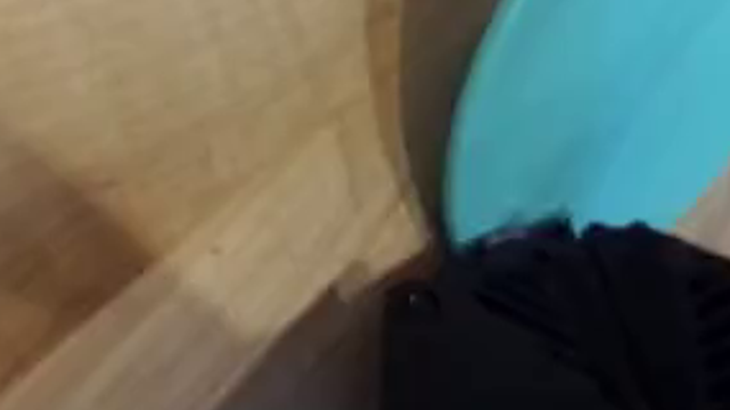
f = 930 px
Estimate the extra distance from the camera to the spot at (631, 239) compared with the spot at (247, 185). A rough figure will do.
0.04m
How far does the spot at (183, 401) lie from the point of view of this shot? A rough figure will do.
0.13m
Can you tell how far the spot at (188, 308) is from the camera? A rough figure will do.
0.13m
